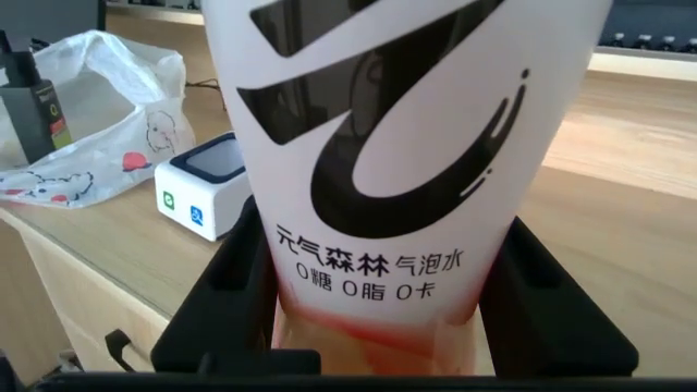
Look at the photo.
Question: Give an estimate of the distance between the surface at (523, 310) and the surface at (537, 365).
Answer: ~1.1 cm.

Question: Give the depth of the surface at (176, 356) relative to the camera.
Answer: ~6.3 cm.

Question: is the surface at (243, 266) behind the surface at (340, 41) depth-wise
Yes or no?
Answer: Yes.

